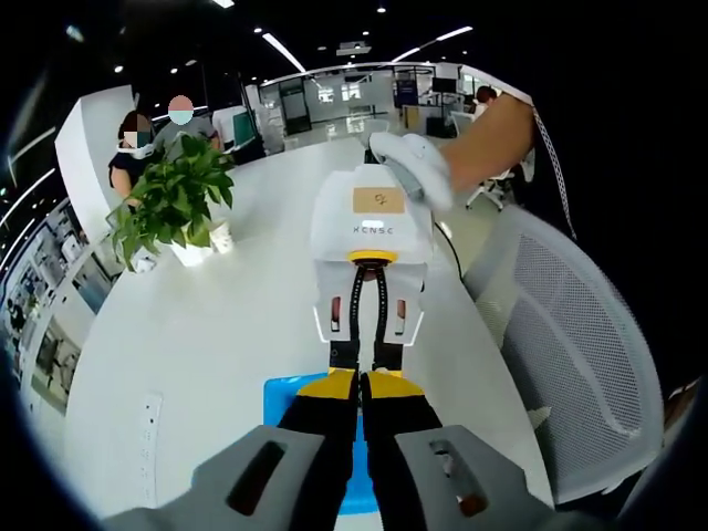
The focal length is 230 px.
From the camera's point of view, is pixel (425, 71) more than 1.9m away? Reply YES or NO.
YES
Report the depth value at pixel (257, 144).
~1.516m
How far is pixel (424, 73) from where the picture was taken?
~3.741m
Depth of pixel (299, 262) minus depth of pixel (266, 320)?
~0.108m
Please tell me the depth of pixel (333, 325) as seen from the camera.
~0.173m
